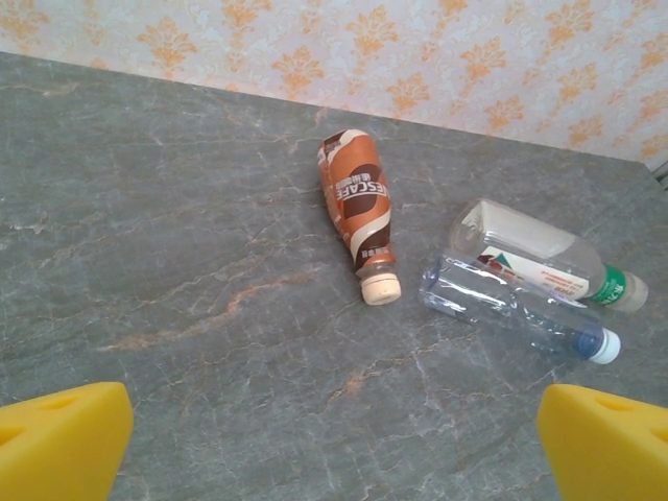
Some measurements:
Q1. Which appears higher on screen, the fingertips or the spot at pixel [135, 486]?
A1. the fingertips

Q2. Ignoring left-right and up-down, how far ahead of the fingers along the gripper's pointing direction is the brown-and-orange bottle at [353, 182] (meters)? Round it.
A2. 0.29

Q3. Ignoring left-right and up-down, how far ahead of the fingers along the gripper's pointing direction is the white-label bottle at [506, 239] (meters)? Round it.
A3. 0.27

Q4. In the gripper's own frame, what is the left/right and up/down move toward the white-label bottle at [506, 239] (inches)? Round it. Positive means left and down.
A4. (-6, 3)

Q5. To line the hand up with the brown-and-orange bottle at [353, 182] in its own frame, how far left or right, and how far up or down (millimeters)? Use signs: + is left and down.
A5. (-16, 32)

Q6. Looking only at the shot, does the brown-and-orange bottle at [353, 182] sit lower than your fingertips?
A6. no

